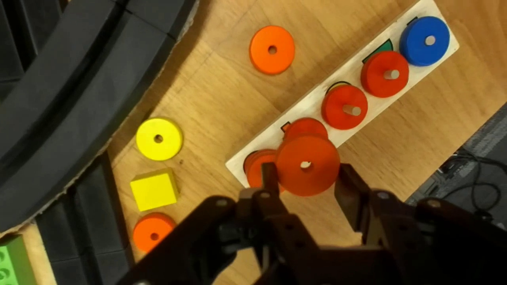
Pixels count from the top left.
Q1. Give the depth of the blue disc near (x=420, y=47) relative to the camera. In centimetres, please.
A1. about 22.7 centimetres

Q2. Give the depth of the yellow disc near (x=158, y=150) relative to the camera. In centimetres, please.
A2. about 24.1 centimetres

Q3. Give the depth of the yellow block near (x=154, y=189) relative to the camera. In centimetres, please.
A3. about 24.3 centimetres

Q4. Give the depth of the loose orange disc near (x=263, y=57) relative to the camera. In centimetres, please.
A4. about 23.2 centimetres

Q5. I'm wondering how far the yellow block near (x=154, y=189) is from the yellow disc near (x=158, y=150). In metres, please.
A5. about 0.033 metres

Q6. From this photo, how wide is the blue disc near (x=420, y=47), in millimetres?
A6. about 38 millimetres

